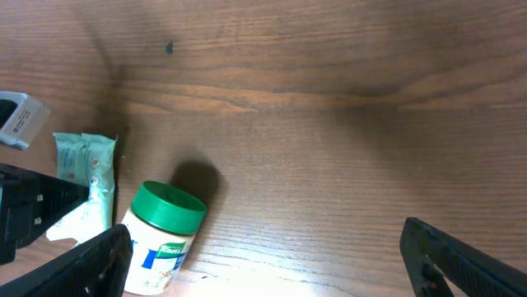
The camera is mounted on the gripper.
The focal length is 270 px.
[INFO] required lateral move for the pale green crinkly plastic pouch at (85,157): Left.
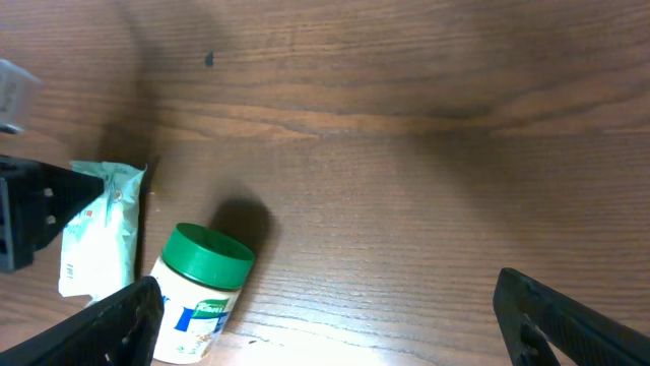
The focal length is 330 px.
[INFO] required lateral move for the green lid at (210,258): Left.
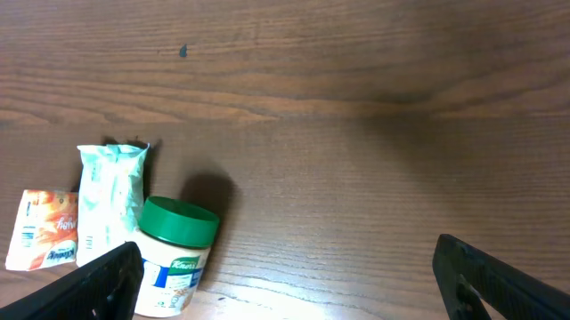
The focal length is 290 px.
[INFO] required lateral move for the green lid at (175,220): Left.
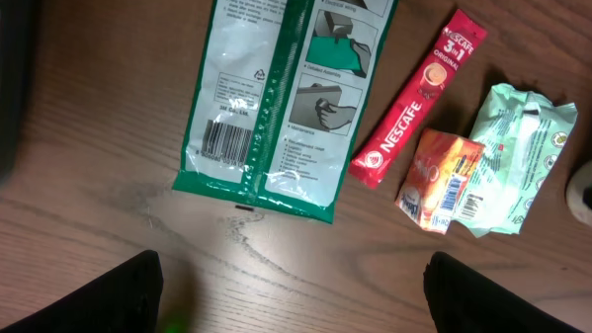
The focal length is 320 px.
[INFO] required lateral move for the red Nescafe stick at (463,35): Right.
